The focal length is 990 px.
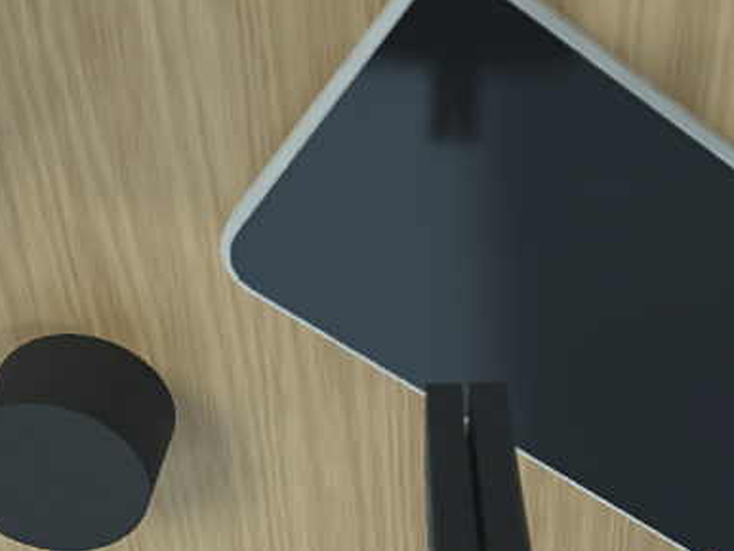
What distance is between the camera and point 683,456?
0.673 feet

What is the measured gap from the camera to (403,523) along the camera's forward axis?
9.13 inches

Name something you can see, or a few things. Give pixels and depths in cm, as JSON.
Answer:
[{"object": "cylinder", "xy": [65, 443], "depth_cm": 19.4}, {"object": "phone", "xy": [622, 290], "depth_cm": 18.4}]

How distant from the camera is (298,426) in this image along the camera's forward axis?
0.218 m

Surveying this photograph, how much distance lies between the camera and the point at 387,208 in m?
0.177

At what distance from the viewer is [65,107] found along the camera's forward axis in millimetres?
180

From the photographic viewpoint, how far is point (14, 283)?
0.201m

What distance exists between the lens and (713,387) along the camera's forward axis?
19.5 cm

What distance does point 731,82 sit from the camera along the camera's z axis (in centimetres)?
16.9
